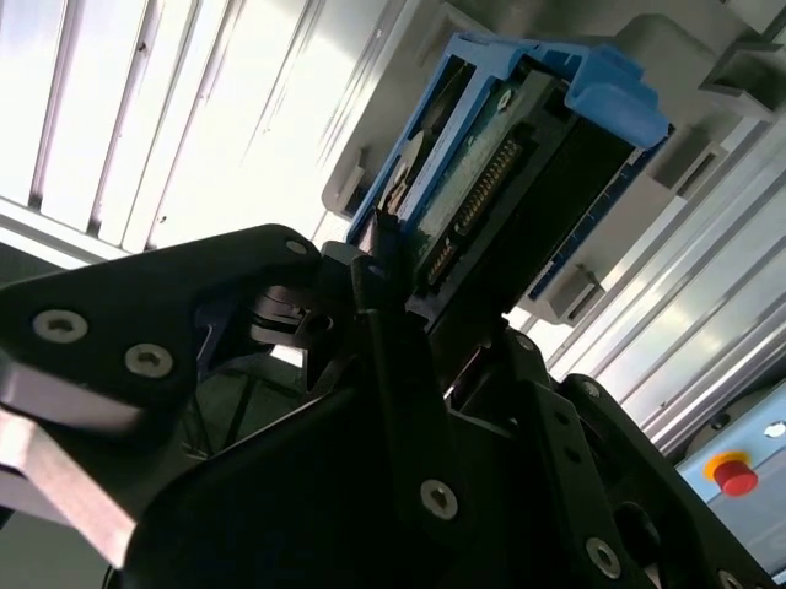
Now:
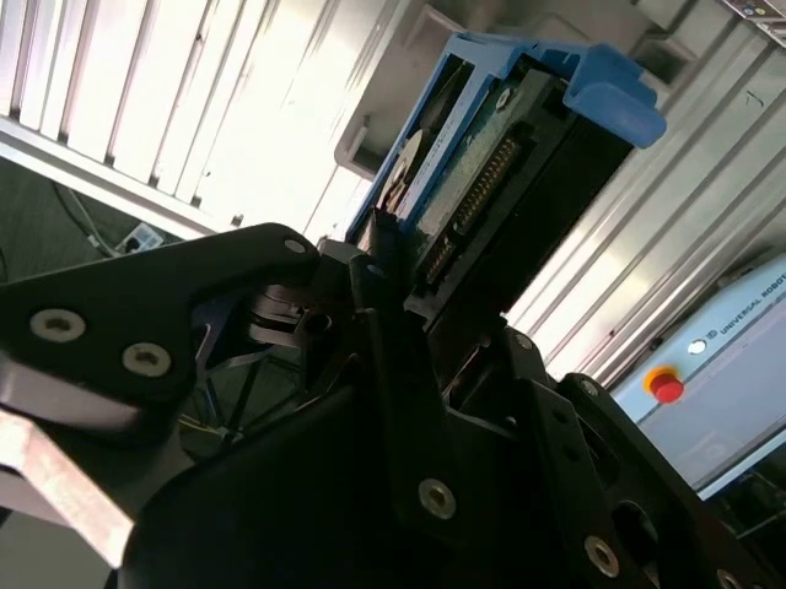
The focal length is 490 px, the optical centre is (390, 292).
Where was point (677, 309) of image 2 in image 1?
[745, 378]
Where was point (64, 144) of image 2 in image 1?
out of view
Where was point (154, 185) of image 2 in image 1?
[94, 234]
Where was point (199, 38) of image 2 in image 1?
[143, 48]
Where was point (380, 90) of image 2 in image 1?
[381, 115]
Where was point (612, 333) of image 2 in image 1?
[663, 405]
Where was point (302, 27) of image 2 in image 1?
[278, 33]
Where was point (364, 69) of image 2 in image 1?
[361, 85]
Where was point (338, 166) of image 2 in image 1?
[327, 211]
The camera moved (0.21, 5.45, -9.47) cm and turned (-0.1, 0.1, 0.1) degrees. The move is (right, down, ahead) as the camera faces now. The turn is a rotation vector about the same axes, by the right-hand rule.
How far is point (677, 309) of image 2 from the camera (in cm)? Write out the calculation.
In image 1: (745, 378)
Lens distortion: small
Corrected for the turn = (745, 378) rotated by (0.1, -0.1, -0.1) degrees = (744, 376)
Parallax in x = 744 - 677 = 67 px
Pixels from centre = 744 - 390 = 354 px
Depth = (focal length * move right - pixels from centre * move ahead) / parallax = (490 * 0.21 - 354 * (-9.47)) / 67 = (102.9 - (-3352.38)) / 67 = 3455.28 / 67 = 51.6 cm
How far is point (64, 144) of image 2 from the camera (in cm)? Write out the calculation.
In image 1: out of view, so can't triangulate
Depth by eye ≈ 42.2 cm
